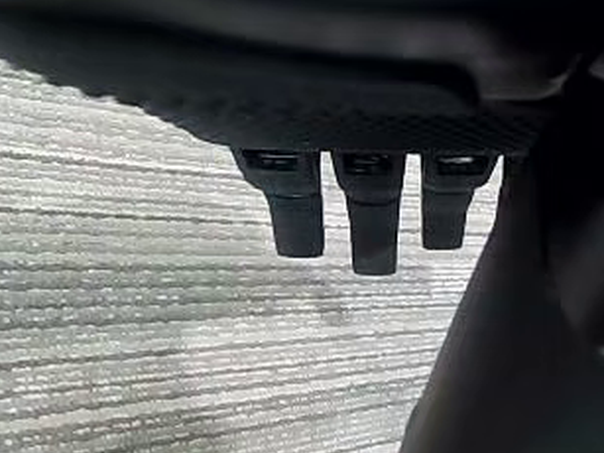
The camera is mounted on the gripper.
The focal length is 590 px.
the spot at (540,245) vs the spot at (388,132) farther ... spot at (388,132)
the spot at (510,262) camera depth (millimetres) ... 55
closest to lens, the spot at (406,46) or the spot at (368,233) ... spot at (406,46)
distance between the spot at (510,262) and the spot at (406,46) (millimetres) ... 22
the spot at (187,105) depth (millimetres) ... 71
